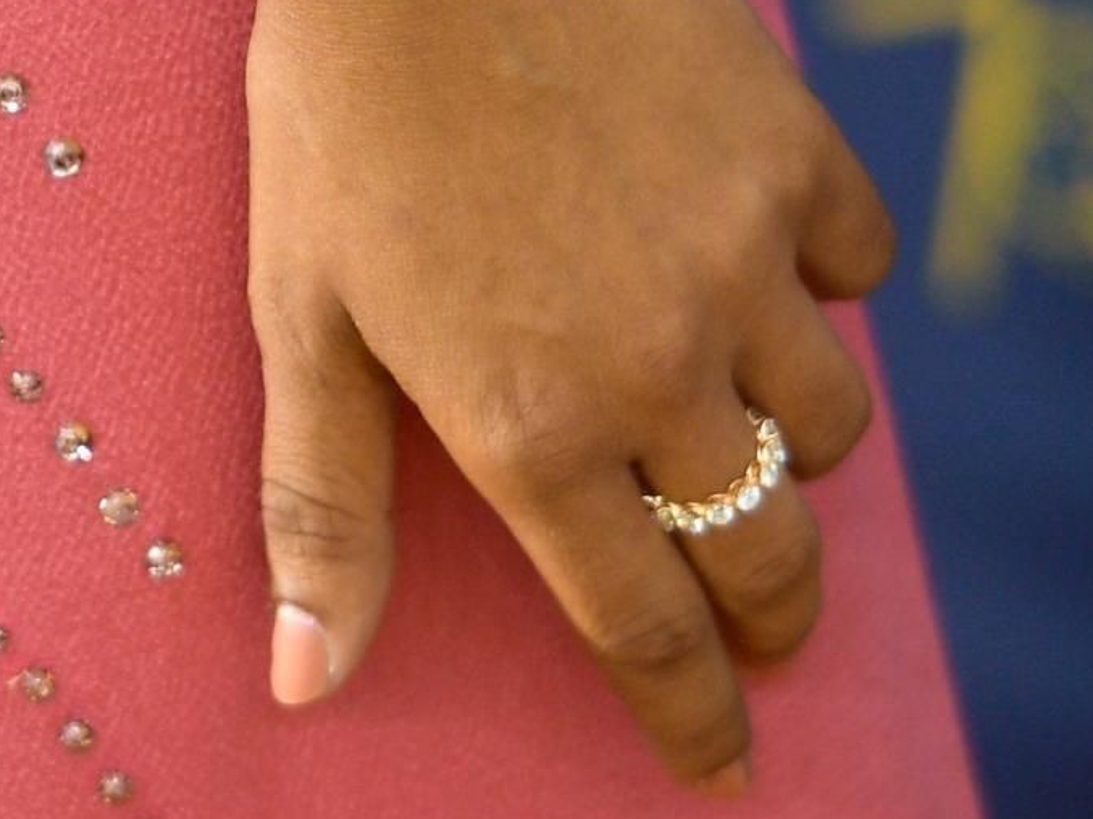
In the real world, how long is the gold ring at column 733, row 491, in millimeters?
Around 19 mm
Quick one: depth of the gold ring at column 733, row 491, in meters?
Around 0.481 m
